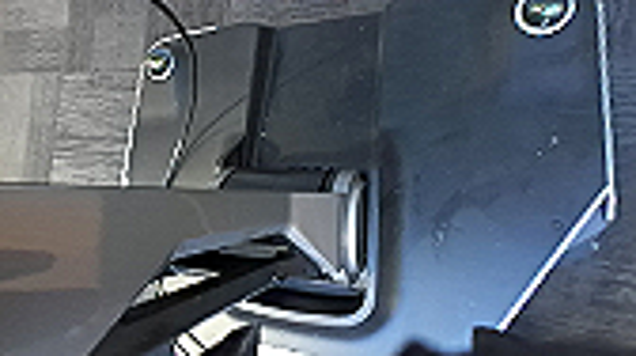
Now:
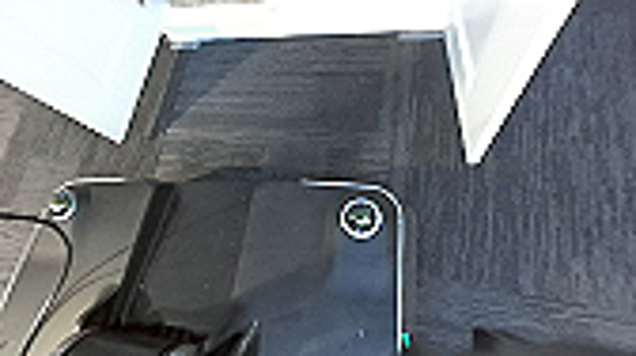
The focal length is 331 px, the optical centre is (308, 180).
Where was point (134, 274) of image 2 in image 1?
[255, 123]
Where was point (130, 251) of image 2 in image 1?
[248, 100]
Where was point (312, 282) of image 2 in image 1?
[480, 94]
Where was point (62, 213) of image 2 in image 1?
[161, 73]
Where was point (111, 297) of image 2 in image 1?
[239, 145]
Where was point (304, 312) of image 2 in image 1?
[475, 128]
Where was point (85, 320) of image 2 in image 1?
[224, 160]
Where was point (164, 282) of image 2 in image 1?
[289, 127]
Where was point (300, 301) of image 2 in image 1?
[468, 117]
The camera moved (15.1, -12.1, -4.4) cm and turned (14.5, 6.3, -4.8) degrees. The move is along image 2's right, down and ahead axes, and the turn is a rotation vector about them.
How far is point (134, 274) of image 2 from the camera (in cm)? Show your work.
Same point in image 1: (255, 123)
Lens distortion: small
With the camera's turn undone = (255, 123) rotated by (-14.5, -6.3, 4.8) degrees = (219, 201)
Disparity in x = 219 - 134 = 85 px
Pixels from centre = 219 - 308 = -89 px
Depth = (focal length · move right - pixels from centre · move ahead) / disparity = (331 · 15.1 - (-89) · (-4.4)) / 85 = (4998.1 - 391.6) / 85 = 4606.5 / 85 = 54.2 cm
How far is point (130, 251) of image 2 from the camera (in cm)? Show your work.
Same point in image 1: (248, 100)
Lens distortion: small
With the camera's turn undone = (248, 100) rotated by (-14.5, -6.3, 4.8) degrees = (215, 178)
Disparity in x = 215 - 130 = 85 px
Pixels from centre = 215 - 308 = -93 px
Depth = (focal length · move right - pixels from centre · move ahead) / disparity = (331 · 15.1 - (-93) · (-4.4)) / 85 = (4998.1 - 409.2) / 85 = 4588.9 / 85 = 54.0 cm
